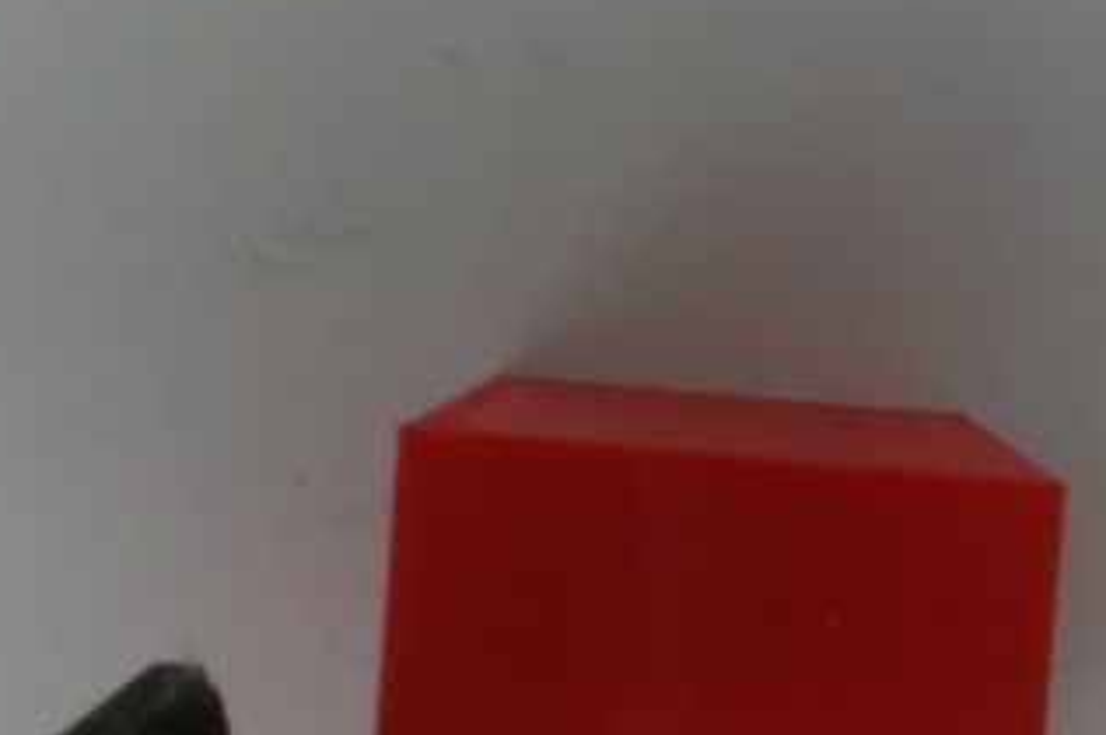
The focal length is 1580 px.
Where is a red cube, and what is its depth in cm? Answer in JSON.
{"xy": [729, 586], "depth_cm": 11.8}
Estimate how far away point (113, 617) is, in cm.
17.5
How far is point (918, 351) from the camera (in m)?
0.17
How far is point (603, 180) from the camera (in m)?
0.16
